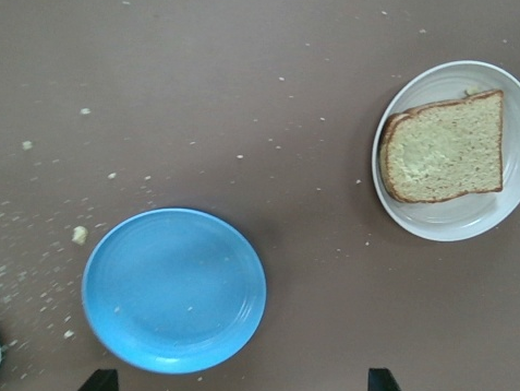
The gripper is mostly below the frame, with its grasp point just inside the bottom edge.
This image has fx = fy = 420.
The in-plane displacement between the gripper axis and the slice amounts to 19 cm right and 10 cm up.
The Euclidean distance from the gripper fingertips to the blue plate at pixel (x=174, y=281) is 33 cm.
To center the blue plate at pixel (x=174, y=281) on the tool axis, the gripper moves 10 cm left and 4 cm down.
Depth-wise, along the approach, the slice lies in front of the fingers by 31 cm.
